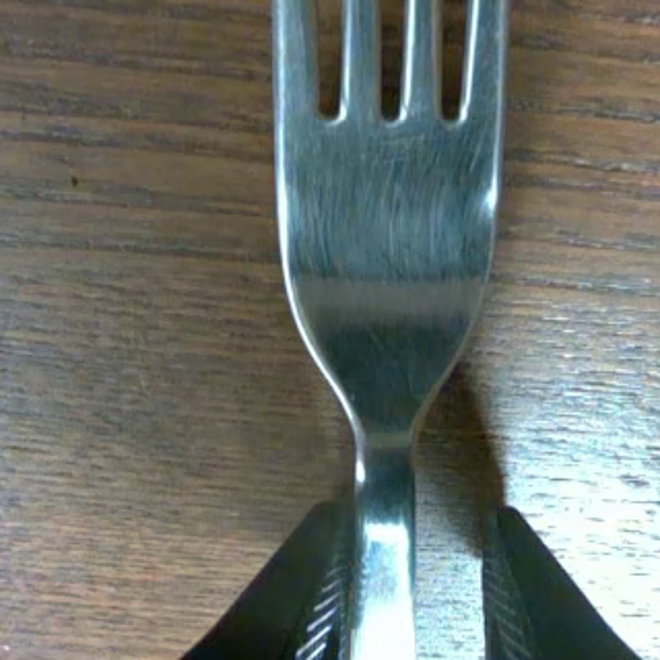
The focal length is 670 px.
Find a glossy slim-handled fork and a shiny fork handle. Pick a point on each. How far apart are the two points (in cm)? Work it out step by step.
Glossy slim-handled fork: pixel (384, 180), depth ≈ 7.9 cm
Shiny fork handle: pixel (384, 471), depth ≈ 9.0 cm
Offset in the image plane ≈ 3.7 cm
Depth offset = 9.0 - 7.9 = 1.1 cm
Straight-line distance = √(offset in the image plane² + depth offset²) = √(3.7² + 1.1²) = 3.9 cm
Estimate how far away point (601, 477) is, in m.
0.10
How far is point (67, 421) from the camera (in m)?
0.09
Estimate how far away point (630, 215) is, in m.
0.08
